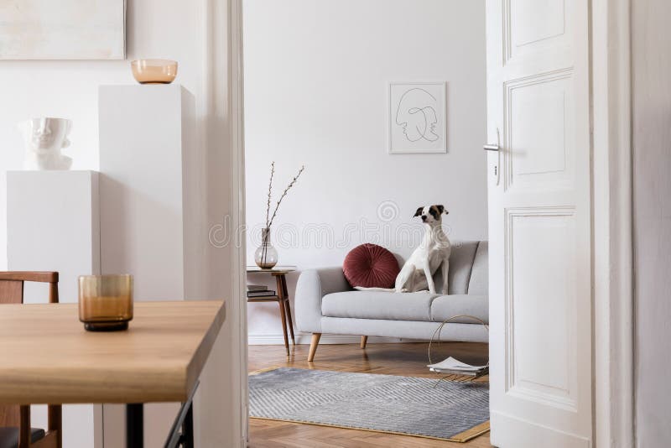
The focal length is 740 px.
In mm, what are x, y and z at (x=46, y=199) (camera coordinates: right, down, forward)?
(-936, -80, 2393)

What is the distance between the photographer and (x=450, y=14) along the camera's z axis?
578 cm

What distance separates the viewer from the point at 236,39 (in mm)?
2822

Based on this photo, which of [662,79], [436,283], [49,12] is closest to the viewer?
[662,79]

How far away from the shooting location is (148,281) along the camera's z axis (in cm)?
252

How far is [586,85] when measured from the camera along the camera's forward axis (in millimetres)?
2564

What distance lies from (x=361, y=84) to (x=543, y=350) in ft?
11.2

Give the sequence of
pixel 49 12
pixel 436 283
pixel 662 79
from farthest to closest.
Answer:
pixel 436 283
pixel 49 12
pixel 662 79

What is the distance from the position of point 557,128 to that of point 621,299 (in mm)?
694

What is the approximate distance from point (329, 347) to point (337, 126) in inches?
67.6

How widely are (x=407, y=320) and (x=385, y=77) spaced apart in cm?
204

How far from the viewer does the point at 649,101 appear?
2373mm

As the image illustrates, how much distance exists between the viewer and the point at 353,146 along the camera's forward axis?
579 cm

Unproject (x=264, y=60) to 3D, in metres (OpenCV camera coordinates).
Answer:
(-0.55, -1.28, 5.78)

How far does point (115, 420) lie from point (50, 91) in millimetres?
1267

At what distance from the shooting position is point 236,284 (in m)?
2.79

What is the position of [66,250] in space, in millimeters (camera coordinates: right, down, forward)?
(-877, 86, 2410)

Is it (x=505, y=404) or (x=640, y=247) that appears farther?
(x=505, y=404)

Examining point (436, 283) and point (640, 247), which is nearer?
point (640, 247)

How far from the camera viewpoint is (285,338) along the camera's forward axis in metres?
5.20

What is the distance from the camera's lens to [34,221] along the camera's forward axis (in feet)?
7.84

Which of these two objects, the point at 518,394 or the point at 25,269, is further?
the point at 518,394

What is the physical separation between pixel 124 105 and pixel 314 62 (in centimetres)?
347
